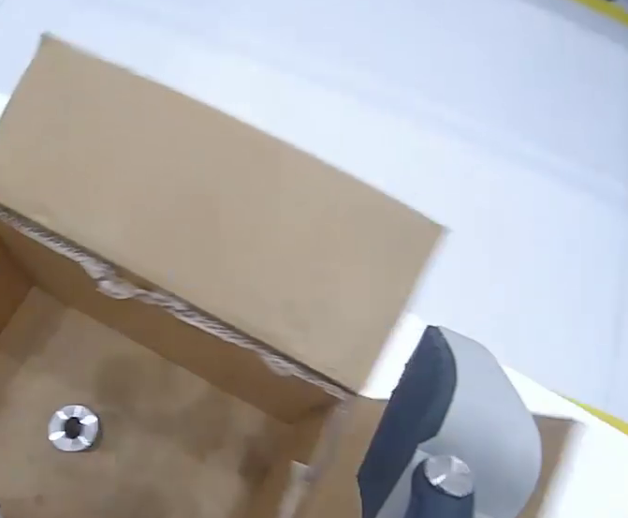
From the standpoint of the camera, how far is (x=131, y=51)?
136.4cm

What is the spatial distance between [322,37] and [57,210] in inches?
58.67

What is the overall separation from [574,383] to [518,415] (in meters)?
1.330

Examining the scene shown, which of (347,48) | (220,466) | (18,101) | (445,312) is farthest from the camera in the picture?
(347,48)

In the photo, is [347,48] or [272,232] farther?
[347,48]

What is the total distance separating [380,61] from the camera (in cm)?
158.2

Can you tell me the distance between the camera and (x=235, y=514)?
36.7cm

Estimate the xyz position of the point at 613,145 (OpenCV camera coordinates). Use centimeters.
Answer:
(92.6, -34.6, 163.5)

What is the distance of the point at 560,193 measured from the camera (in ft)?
4.904

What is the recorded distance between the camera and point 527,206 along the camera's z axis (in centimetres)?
144.1

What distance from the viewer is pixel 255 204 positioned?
298mm

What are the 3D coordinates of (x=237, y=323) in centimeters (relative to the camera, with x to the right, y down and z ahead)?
(-4.8, 4.2, 28.3)

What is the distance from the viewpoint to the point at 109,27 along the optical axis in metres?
1.381

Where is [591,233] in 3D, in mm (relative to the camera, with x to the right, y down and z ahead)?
(777, -63, 1460)

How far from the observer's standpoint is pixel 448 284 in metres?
1.264

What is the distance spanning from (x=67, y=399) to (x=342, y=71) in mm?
1395

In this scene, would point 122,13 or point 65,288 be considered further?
point 122,13

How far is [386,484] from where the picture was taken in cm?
8.7

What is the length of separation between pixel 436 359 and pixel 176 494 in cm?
35.2

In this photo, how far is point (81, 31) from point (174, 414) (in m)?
1.415

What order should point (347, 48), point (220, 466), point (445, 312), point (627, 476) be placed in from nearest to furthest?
point (220, 466), point (627, 476), point (445, 312), point (347, 48)

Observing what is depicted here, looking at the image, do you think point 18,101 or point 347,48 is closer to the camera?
point 18,101

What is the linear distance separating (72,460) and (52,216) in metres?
0.223
